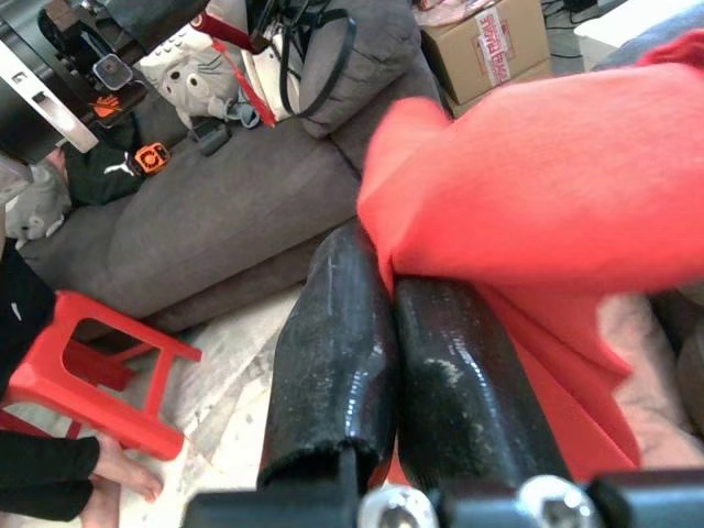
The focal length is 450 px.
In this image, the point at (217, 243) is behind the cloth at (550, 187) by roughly 33 inches.
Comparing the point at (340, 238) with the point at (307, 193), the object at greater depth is the point at (307, 193).
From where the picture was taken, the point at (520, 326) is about 3 inches away.
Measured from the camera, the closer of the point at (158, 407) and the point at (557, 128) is the point at (557, 128).
